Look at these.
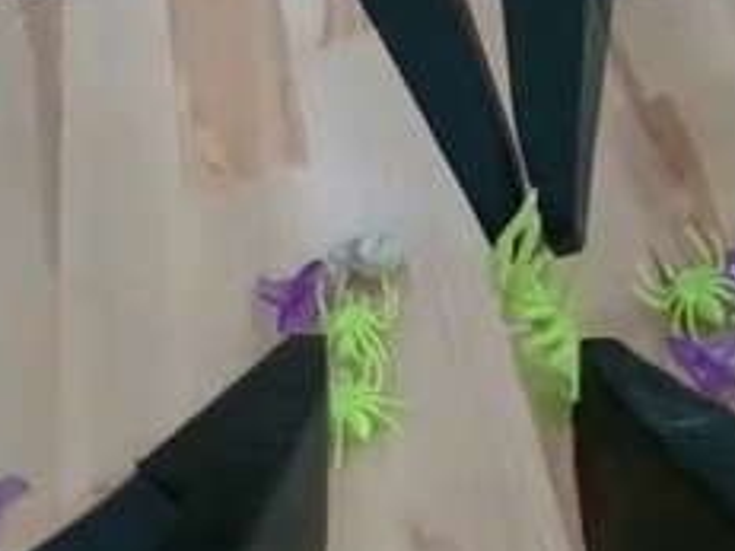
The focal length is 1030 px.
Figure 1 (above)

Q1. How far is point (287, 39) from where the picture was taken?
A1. about 35.9 centimetres

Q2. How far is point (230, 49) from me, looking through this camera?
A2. about 36.5 centimetres

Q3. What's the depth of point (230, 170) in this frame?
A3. about 33.4 centimetres

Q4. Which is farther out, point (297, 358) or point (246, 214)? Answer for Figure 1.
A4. point (246, 214)

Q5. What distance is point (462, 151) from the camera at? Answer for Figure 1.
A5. about 12.6 centimetres

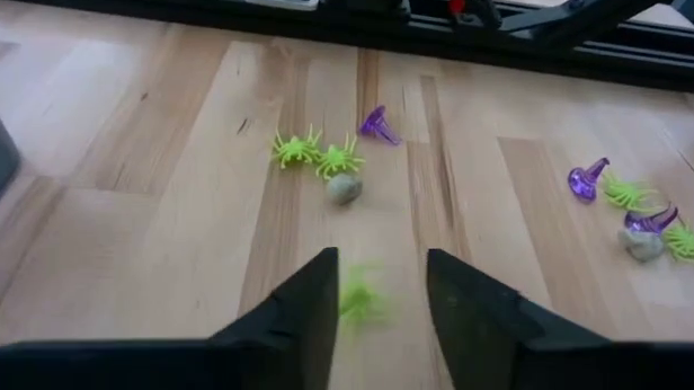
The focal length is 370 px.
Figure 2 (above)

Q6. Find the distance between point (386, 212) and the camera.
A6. about 17.4 centimetres

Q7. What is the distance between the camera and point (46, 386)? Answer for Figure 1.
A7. about 30.7 centimetres

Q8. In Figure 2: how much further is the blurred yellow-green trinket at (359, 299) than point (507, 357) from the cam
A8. about 8.4 centimetres

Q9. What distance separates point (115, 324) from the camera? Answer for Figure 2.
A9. about 12.8 centimetres

